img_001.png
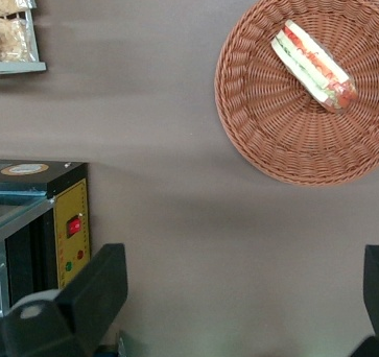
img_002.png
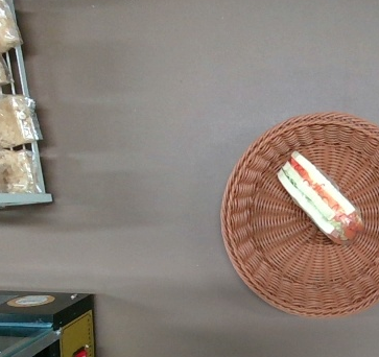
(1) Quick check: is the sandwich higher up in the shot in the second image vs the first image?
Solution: no
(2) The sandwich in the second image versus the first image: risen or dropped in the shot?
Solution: dropped
